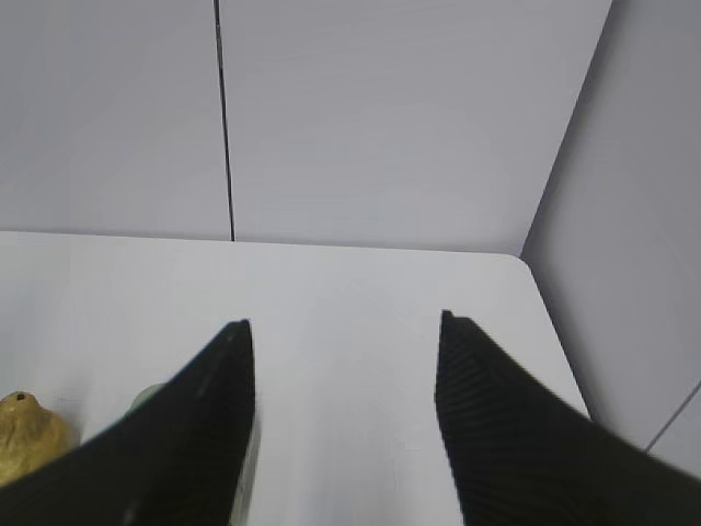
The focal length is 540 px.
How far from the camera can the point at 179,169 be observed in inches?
25.31

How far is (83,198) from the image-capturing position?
2.204ft

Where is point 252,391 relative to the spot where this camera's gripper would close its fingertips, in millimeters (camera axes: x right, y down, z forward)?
(-20, 6, -6)

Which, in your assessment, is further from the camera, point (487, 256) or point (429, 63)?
point (487, 256)

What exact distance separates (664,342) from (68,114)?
0.635 meters

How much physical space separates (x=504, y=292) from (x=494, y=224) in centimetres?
9.2

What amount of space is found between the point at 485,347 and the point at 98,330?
0.560 metres

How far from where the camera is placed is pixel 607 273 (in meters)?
0.553

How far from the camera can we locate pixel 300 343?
58.0cm

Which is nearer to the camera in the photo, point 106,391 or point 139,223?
point 106,391

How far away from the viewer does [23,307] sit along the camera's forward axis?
591 millimetres

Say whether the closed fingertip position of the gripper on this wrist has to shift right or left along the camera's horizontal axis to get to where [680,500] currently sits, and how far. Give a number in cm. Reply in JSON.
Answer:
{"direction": "right", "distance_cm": 3.7}

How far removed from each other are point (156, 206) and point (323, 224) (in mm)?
212

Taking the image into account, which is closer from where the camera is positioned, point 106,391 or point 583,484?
point 583,484

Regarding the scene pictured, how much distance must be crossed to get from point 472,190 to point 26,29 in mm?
511

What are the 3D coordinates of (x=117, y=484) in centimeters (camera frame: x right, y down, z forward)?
(-2.7, 2.8, 6.2)

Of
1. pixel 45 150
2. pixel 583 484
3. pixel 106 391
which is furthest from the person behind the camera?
pixel 45 150

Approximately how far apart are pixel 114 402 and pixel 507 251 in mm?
507

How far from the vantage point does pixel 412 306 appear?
636 millimetres

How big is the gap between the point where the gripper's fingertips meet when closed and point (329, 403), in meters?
0.428

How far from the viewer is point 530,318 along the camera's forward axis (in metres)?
0.633

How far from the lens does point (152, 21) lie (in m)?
0.532

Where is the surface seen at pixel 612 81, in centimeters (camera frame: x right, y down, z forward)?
(26.4, -16.4, 55.0)

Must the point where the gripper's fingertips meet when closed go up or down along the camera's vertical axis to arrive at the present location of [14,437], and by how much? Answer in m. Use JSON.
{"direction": "down", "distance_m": 0.123}

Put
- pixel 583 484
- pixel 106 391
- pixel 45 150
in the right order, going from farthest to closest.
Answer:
pixel 45 150 → pixel 106 391 → pixel 583 484

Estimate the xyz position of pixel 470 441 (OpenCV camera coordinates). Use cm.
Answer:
(2.1, 3.6, 9.8)

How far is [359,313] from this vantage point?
2.037 ft
